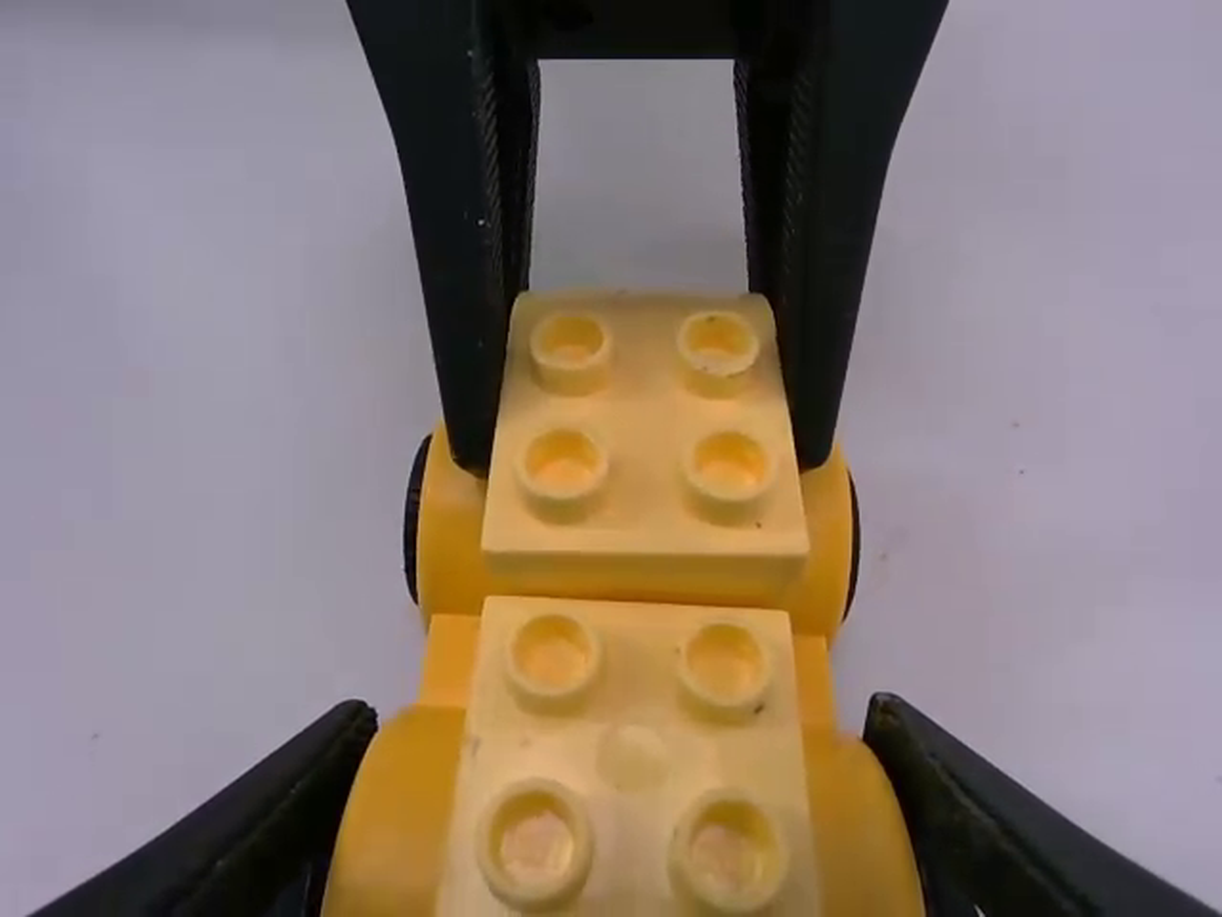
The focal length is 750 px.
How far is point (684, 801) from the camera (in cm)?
6.4
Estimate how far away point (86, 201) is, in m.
0.18
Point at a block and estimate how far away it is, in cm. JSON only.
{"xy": [634, 765], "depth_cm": 6.6}
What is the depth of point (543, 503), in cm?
7.6
